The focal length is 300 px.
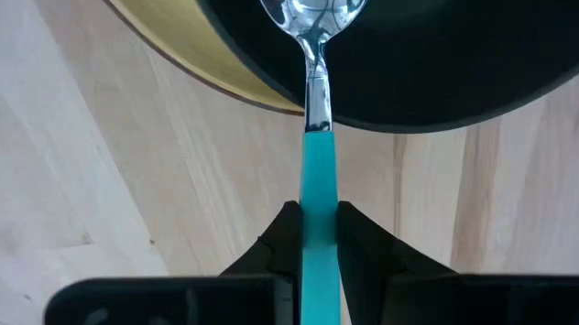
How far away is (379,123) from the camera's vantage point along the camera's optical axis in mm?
97

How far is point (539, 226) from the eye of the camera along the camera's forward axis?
224 mm

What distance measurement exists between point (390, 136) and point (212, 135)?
114 mm

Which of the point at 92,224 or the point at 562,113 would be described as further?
the point at 92,224

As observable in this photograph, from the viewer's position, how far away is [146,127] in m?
0.186

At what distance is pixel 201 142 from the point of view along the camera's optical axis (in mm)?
191

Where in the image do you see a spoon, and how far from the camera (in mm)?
(316, 107), 91 mm

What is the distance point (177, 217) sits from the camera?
220mm

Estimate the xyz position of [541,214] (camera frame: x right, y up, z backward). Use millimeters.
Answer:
(190, -39, -218)

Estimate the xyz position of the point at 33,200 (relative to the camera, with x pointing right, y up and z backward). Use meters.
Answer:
(-0.184, -0.028, -0.213)

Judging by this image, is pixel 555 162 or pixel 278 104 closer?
pixel 278 104

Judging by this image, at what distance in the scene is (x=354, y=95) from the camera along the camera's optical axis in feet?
0.334

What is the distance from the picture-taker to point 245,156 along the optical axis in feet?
0.642

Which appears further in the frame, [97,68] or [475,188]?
[475,188]

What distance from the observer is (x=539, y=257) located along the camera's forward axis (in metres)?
0.239

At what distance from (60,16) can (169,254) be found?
6.80 inches

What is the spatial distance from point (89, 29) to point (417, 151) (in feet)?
0.674

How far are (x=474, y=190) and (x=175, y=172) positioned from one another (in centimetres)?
21.0
